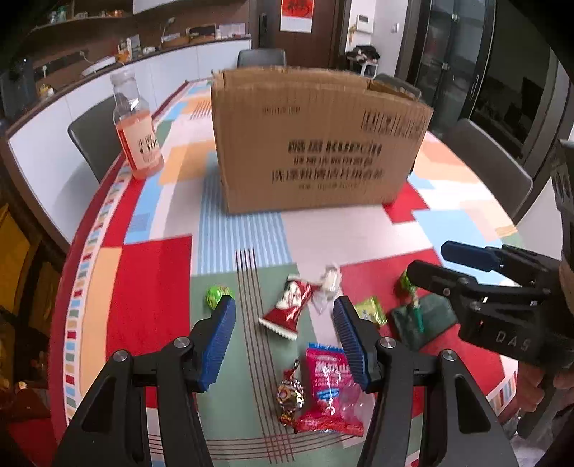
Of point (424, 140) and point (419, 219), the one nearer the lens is point (419, 219).
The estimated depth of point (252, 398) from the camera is 14.4 centimeters.
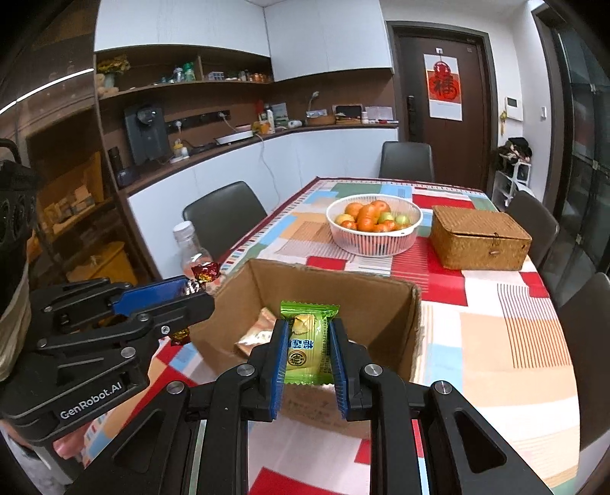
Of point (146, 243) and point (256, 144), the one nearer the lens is point (146, 243).
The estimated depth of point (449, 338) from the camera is 32.8 centimeters.
